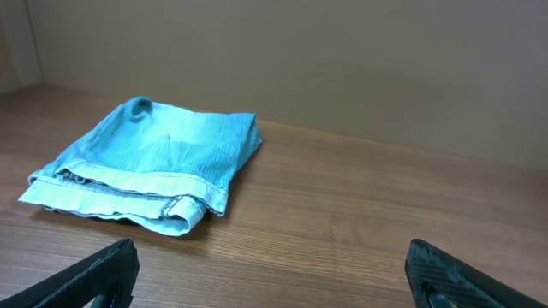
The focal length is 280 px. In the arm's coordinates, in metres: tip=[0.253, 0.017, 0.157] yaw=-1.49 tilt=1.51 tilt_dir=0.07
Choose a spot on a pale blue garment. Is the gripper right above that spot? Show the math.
Pale blue garment: pixel (154, 162)
Spot straight below the gripper: below the image
Gap right in the image ≈ -0.134 m
Gap up in the image ≈ 0.239 m
Image right, in the arm's axes = (cos(yaw), sin(yaw)) = (cos(-1.49), sin(-1.49)) = (0.081, -0.997)
Image up, in the arm's axes = (-sin(yaw), cos(yaw)) = (0.997, 0.081)
Move = gap right × image right + gap up × image up = -0.134 × (0.081, -0.997) + 0.239 × (0.997, 0.081) = (0.227, 0.153) m
Target = tip + move = (0.253, 0.017) + (0.227, 0.153) = (0.480, 0.170) m
Length of the move = √(0.227² + 0.153²) = 0.274 m
Lined up (within 0.02 m)? 0.274 ≥ 0.02, so no
